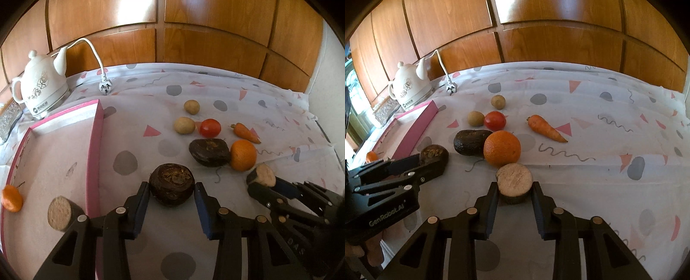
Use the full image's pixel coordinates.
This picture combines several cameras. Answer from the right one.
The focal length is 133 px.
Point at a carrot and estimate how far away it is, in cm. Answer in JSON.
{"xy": [545, 128], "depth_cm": 16.1}
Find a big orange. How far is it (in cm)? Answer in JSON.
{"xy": [501, 148], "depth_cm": 12.5}
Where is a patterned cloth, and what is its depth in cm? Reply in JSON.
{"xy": [614, 183], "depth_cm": 10.6}
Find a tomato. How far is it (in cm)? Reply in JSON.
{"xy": [495, 122], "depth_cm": 17.4}
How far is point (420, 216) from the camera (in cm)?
11.0
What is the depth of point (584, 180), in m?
0.117
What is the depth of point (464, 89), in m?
0.324
